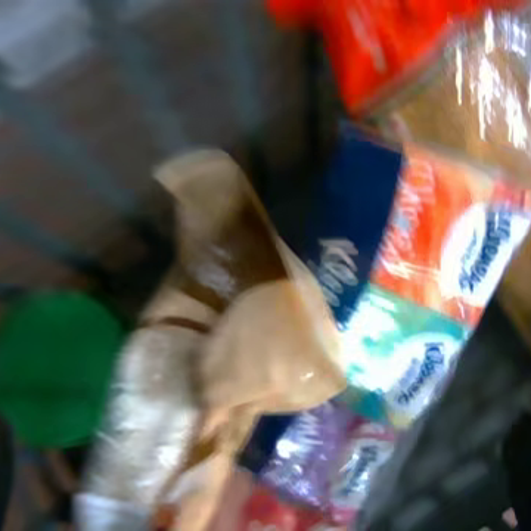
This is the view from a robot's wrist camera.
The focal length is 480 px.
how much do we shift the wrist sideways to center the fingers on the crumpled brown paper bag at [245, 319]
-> Left by 1.0 centimetres.
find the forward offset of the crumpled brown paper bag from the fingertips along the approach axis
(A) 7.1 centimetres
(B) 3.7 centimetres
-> (A)
